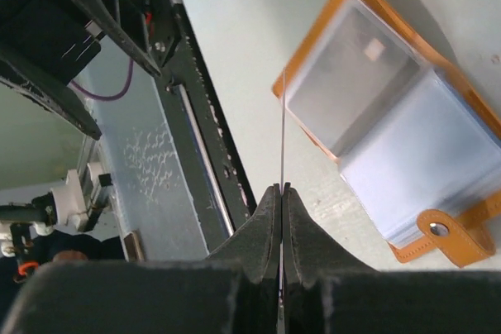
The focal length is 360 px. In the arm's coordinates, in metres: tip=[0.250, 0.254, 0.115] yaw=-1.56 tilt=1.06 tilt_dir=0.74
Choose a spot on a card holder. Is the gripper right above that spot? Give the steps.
Card holder: at (456, 235)
Where the gripper would land: (401, 164)
Offset right in the image ~ 0.038 m
Offset up in the image ~ -0.029 m
Image right, in the arm's axes = (cos(yaw), sin(yaw)) = (cos(-1.56), sin(-1.56)) = (0.011, -1.000)
Image up, in the arm's axes = (-sin(yaw), cos(yaw)) = (1.000, 0.011)
Move = offset right * image right + offset up * image up = 0.038 * (0.011, -1.000) + (-0.029) * (1.000, 0.011) = (-0.029, -0.038) m
Goal = tip + move = (0.250, 0.254) + (-0.029, -0.038) = (0.221, 0.216) m
Distance to move = sqrt((-0.029)**2 + (-0.038)**2) = 0.048 m
Lined up (within 0.02 m)? 0.048 >= 0.02, so no
